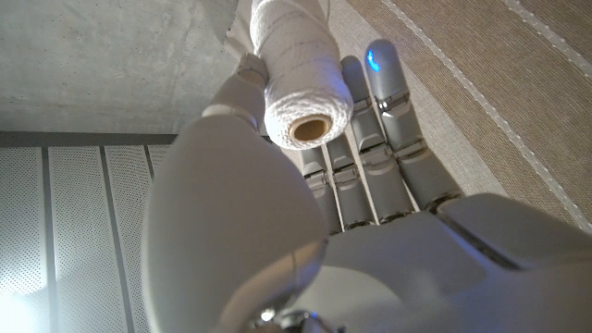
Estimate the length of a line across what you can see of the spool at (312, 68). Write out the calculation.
Real span: about 4.0 cm
Endpoints: (269, 76), (339, 64)
Span in pixels = sqrt((339 - 269)^2 + (76 - 64)^2) = 71 px
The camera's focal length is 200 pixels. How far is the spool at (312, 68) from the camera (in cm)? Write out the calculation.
Distance from the camera = focal length * real span / span in pixels = 200 * 4.0 / 71 = 11.3 cm
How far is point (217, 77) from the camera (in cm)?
111.2
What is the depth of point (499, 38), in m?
0.358
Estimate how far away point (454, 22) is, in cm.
39.7
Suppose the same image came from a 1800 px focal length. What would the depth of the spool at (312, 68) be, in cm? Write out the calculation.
Distance from the camera = focal length * real span / span in pixels = 1800 * 4.0 / 71 = 101.4 cm
